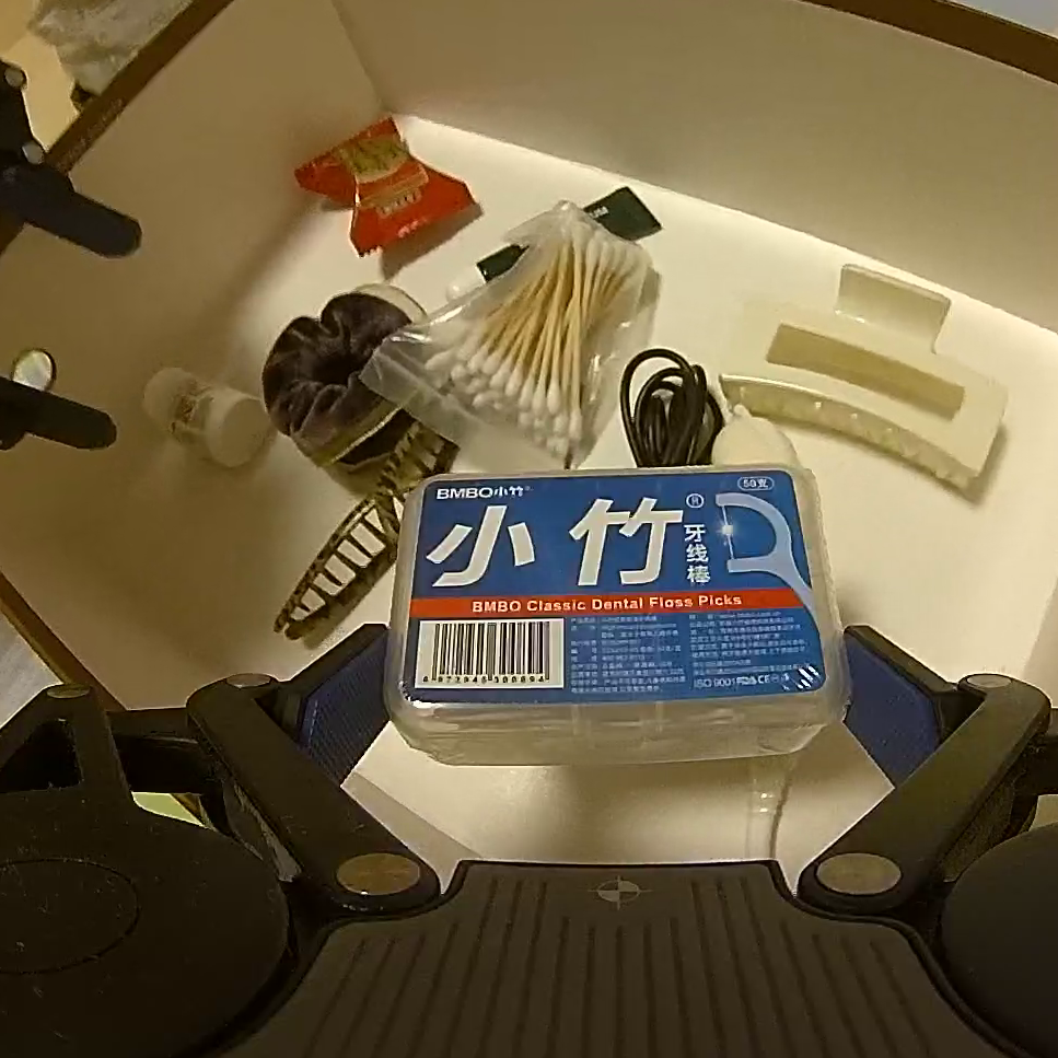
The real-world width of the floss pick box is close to 51 millimetres.
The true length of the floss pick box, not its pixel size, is 73 millimetres.
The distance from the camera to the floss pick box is 130 millimetres.
